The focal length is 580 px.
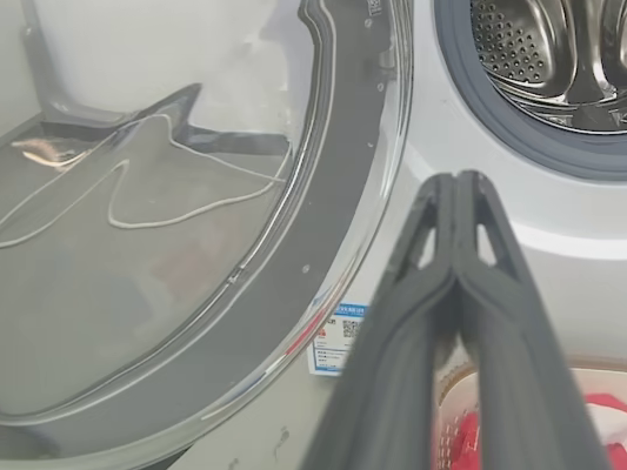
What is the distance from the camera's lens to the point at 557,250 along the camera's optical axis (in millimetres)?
549

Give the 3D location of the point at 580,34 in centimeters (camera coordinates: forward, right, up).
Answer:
(77.5, 38.7, 29.6)

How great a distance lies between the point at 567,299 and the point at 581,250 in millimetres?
60

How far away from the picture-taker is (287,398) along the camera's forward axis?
76.4 cm

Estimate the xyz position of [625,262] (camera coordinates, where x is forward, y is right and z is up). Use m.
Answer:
(0.533, 0.305, -0.034)

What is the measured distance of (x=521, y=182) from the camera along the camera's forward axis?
53.3 centimetres

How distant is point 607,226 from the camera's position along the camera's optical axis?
20.96 inches

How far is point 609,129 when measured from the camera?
1.665ft

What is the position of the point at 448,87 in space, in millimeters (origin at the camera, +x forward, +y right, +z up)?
(500, 116, 130)

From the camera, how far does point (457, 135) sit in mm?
524

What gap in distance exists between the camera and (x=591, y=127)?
1.685ft

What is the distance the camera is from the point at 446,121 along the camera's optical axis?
51.9cm

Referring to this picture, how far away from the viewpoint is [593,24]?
760mm
